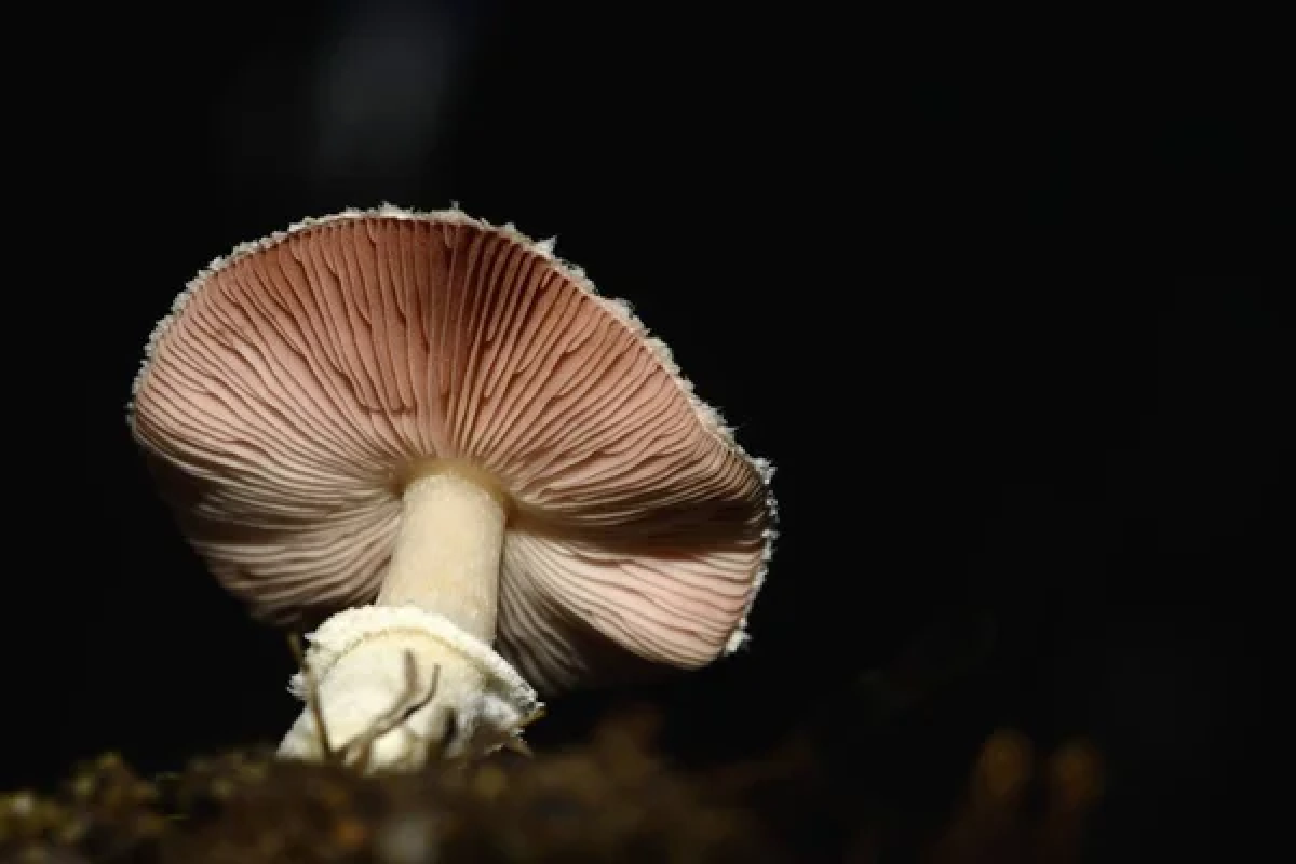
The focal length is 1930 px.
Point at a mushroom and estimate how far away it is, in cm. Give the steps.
Location: (446, 478)
Edge pixels: (160, 329), (744, 633)
Size in pixels = sqrt((744 - 160)**2 + (633 - 329)**2) = 658 px
True size ~ 8.2 cm
Depth = focal length * true size / size in pixels = 1930 * 8.2 / 658 = 24.1 cm
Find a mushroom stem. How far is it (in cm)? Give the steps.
Location: (450, 549)
Edge pixels: (450, 621), (452, 465)
Size in pixels = sqrt((452 - 450)**2 + (621 - 465)**2) = 156 px
True size ~ 1.9 cm
Depth = focal length * true size / size in pixels = 1930 * 1.9 / 156 = 23.5 cm
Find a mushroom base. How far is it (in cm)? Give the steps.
Location: (402, 692)
Edge pixels: (294, 692), (534, 692)
Size in pixels = 534 - 294 = 240 px
True size ~ 2.8 cm
Depth = focal length * true size / size in pixels = 1930 * 2.8 / 240 = 22.5 cm
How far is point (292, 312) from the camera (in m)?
0.230
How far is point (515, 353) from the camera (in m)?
0.228
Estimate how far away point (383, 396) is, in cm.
23.7
